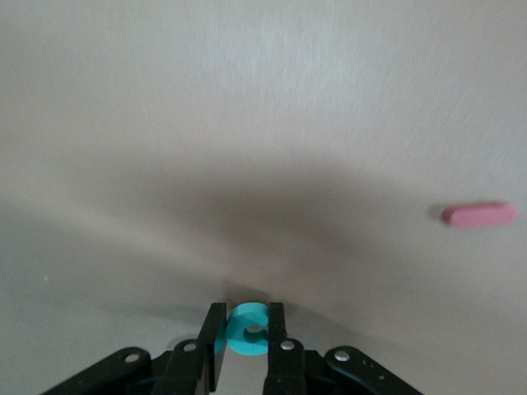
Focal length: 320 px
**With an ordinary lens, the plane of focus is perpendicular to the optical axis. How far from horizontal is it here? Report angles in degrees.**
12

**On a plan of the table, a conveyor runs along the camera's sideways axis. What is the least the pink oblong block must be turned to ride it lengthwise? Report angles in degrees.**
4

